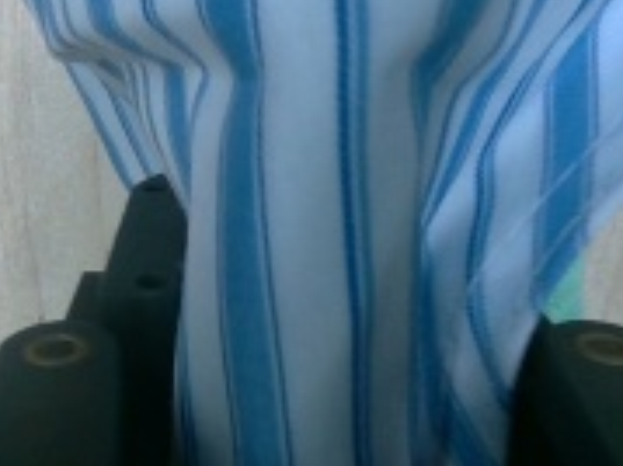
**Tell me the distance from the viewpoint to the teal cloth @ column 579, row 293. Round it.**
15 centimeters

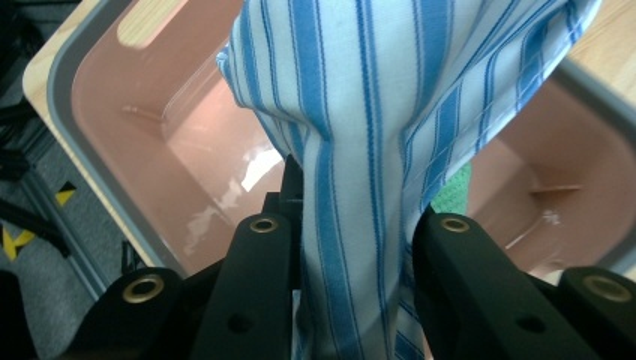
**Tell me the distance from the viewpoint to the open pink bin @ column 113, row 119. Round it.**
23 centimeters

